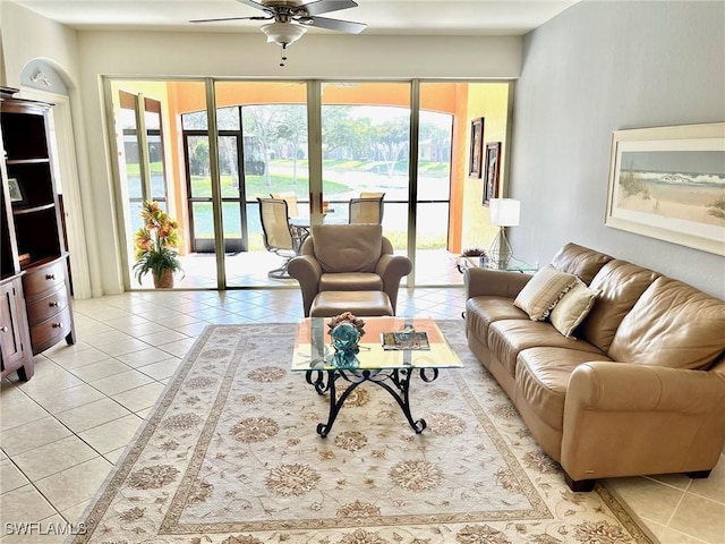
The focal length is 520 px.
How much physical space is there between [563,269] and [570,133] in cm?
138

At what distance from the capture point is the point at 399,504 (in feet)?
7.63

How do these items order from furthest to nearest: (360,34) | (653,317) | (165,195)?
(165,195) → (360,34) → (653,317)

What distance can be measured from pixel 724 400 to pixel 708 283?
0.79 m

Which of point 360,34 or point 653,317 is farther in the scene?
point 360,34

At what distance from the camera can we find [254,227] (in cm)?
626

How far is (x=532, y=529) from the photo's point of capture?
7.15ft

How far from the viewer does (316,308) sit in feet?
12.8

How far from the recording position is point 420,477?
2.52 meters

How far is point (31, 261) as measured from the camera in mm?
4031

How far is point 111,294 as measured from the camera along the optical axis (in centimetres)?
586

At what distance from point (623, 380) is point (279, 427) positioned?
181 centimetres

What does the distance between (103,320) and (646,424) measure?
457 cm

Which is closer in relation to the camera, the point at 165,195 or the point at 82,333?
the point at 82,333

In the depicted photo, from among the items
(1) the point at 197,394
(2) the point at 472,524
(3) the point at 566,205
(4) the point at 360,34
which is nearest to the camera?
(2) the point at 472,524

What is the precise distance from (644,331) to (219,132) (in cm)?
469

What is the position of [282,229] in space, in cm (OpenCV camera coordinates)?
(-93, -50, 605)

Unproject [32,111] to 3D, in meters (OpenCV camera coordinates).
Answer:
(-2.36, -1.15, 3.70)

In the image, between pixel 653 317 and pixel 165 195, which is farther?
pixel 165 195

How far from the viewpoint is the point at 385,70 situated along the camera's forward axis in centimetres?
554

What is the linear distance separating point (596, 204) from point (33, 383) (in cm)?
429

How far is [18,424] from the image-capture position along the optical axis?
301 cm

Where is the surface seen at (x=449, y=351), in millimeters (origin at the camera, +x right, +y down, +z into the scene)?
(508, 468, 3037)
